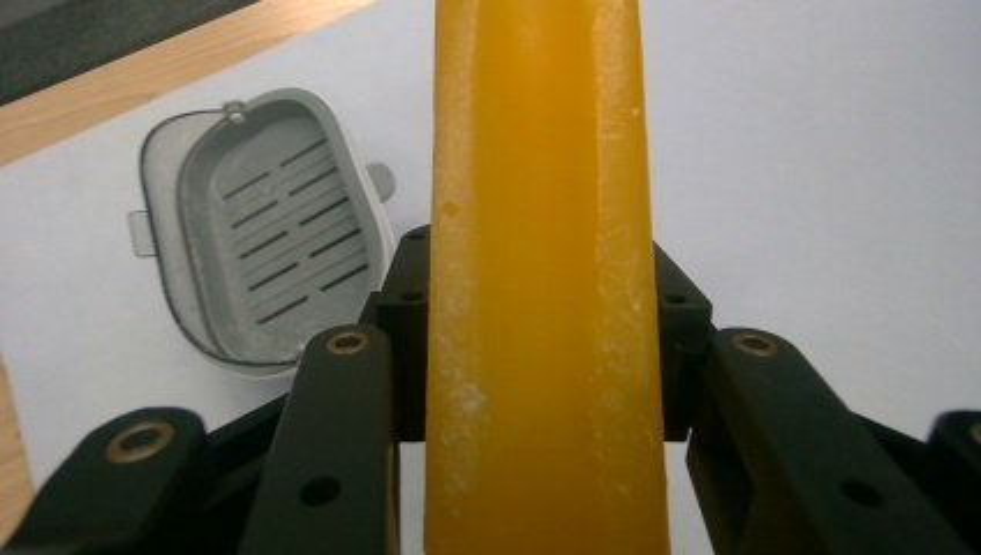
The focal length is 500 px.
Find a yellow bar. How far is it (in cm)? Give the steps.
Position in the image: (542, 433)
Edge pixels: (433, 277), (653, 277)
Size in the image = 653 - 433 = 220 px
Real size ≈ 3.3 cm
Distance = focal length · real size / size in the image = 500 · 3.3 / 220 = 7.5 cm
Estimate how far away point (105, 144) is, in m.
0.273
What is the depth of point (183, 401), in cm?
22.9
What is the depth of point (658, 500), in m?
0.069
